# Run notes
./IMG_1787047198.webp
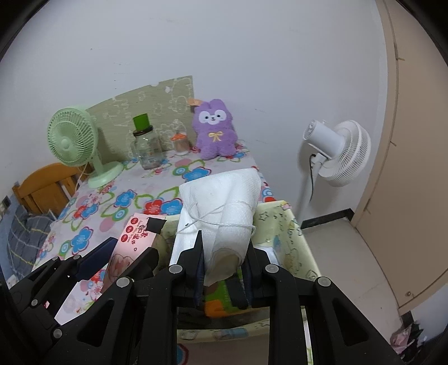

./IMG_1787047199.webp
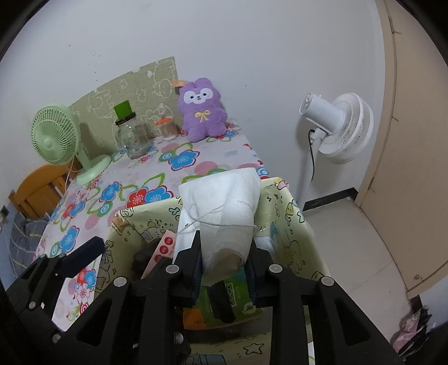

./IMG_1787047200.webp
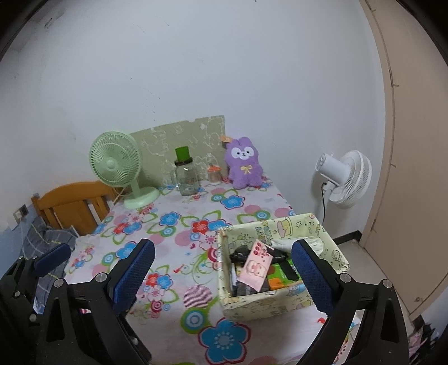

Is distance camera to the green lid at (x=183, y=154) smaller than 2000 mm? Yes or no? Yes
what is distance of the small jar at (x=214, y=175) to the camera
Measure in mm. 716 mm
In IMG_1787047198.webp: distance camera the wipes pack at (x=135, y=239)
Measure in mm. 139 mm
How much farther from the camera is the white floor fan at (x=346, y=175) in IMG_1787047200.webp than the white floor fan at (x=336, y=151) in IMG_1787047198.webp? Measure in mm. 88 mm
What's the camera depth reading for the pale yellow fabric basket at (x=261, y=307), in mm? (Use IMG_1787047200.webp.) 198 mm
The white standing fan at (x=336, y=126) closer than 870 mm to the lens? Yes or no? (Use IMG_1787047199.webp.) Yes
